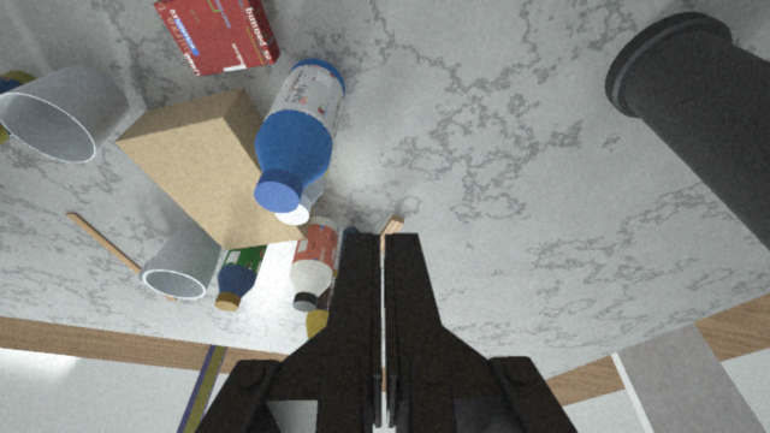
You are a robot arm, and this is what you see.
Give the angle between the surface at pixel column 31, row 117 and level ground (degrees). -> 86
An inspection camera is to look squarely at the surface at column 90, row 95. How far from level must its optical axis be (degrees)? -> 5
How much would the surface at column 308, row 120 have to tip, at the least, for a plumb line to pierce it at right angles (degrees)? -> 89
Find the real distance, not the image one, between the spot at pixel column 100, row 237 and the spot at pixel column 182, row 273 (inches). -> 8
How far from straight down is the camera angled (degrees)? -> 48
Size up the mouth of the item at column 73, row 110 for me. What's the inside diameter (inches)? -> 3
